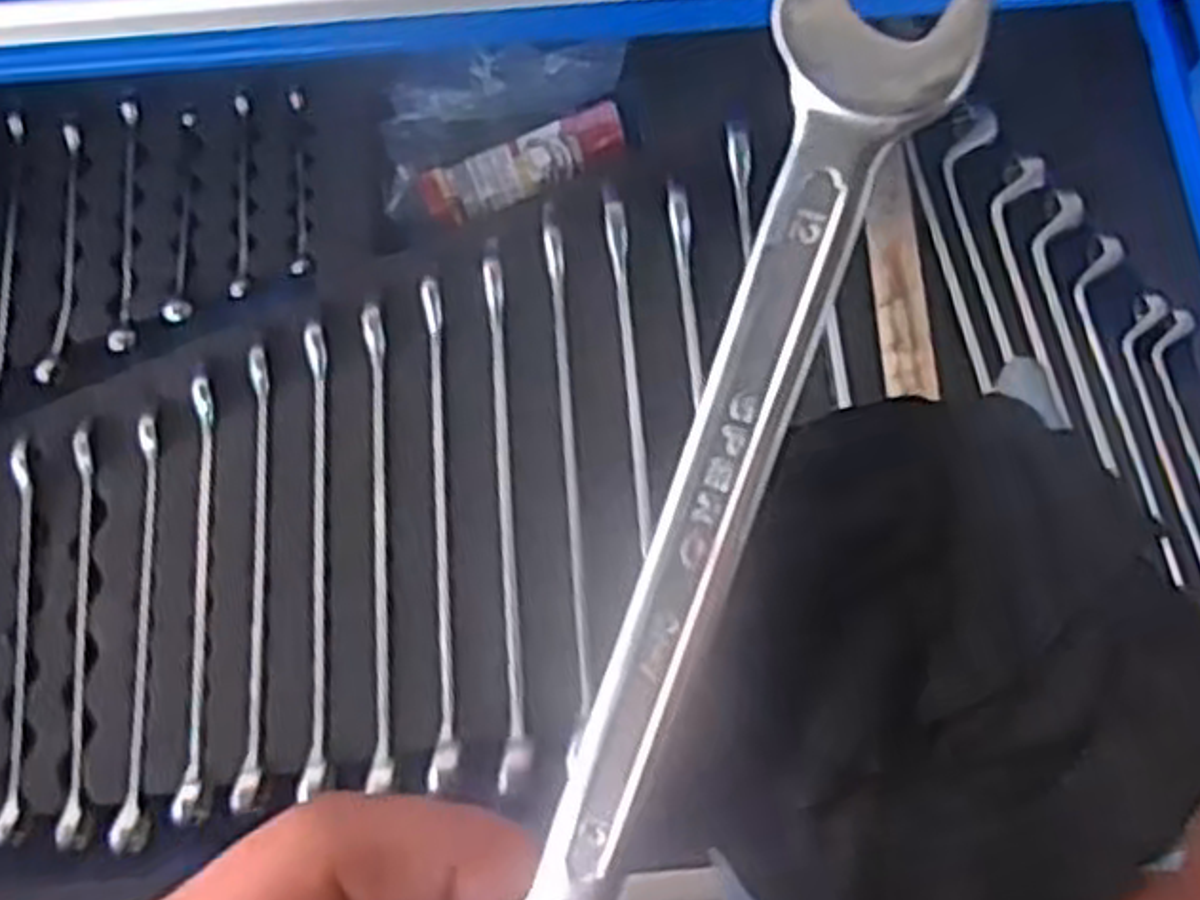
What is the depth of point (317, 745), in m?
0.54
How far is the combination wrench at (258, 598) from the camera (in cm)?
54.2
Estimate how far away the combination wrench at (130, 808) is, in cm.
53.6
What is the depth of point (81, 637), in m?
0.53
